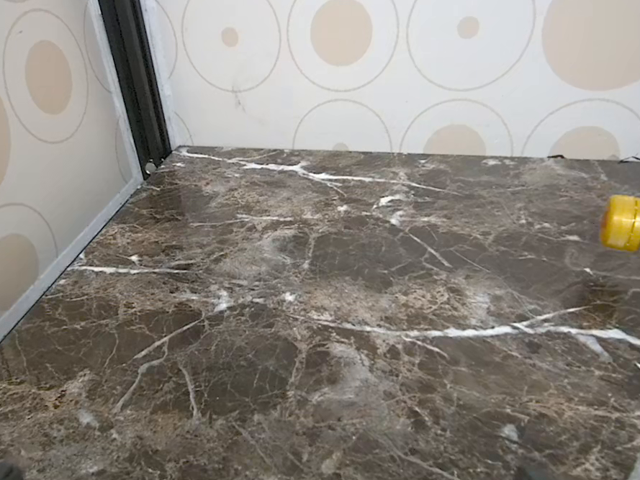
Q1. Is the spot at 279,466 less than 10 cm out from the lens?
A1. nope

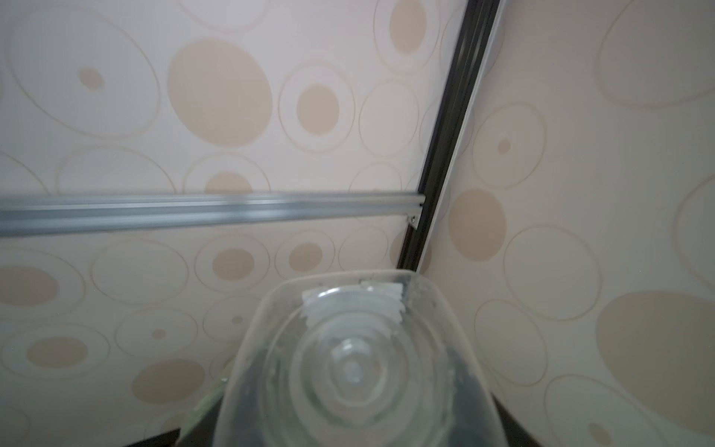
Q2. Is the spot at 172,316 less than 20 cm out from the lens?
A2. nope

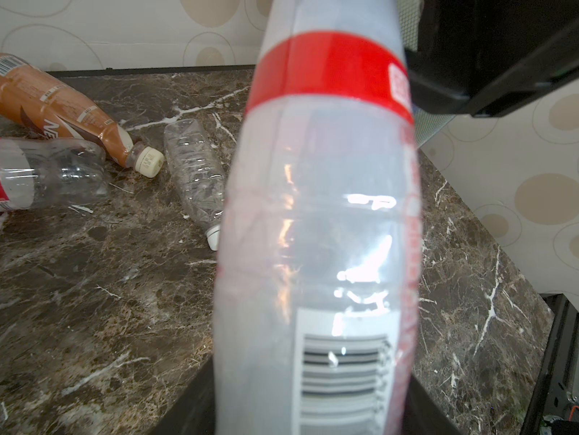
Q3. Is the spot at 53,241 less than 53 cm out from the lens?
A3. yep

